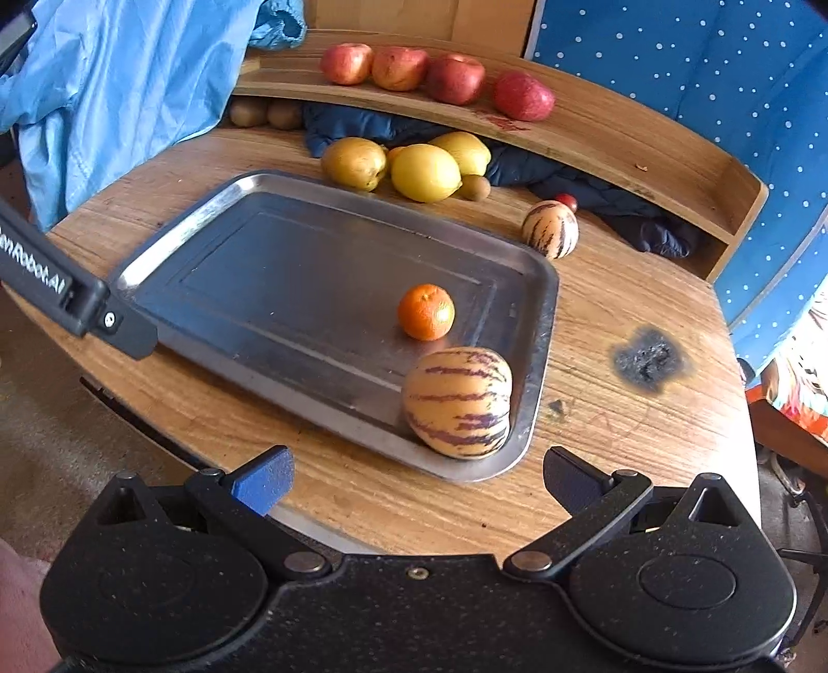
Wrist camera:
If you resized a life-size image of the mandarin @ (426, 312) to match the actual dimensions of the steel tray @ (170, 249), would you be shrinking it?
no
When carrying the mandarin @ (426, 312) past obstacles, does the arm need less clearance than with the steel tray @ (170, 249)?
yes
